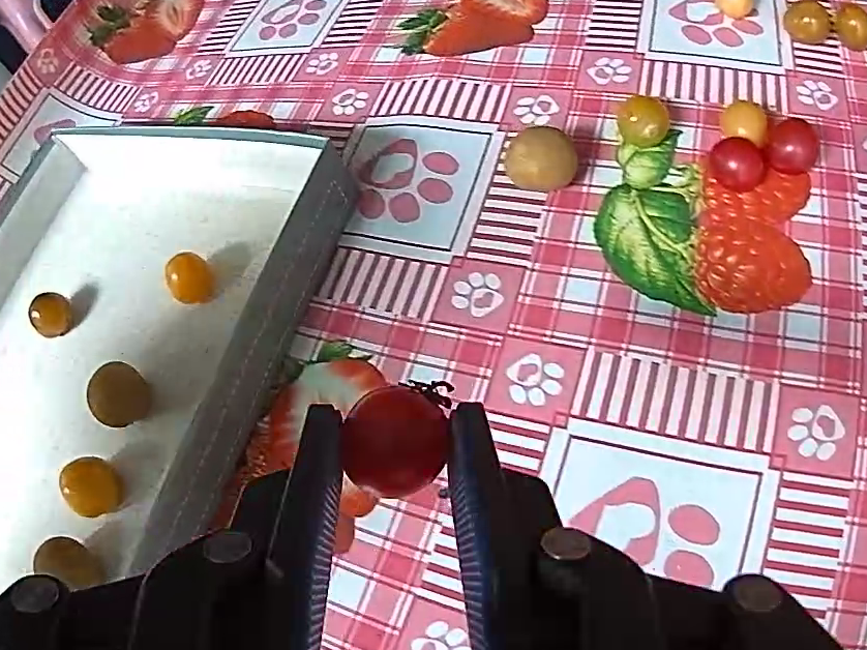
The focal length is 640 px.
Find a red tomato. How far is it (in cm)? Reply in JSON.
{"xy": [397, 438], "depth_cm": 11.4}
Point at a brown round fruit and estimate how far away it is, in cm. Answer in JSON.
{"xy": [116, 396], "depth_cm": 23.0}
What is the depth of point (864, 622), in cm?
12.6
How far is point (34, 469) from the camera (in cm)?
24.9
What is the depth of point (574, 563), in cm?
6.8
